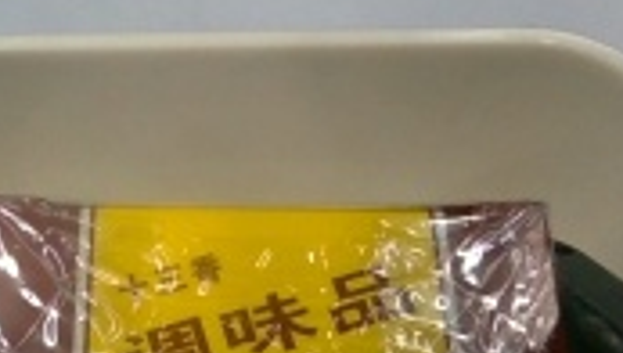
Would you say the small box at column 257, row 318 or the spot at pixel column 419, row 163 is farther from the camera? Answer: That would be the spot at pixel column 419, row 163.
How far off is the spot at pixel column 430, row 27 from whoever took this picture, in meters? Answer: Estimated at 0.254 meters.
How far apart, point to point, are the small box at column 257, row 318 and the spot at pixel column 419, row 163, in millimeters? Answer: Best guess: 82 millimeters.
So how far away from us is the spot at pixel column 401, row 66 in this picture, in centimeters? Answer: The depth is 13.5 centimeters.
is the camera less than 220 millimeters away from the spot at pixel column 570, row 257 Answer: yes
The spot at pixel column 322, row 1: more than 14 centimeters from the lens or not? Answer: yes
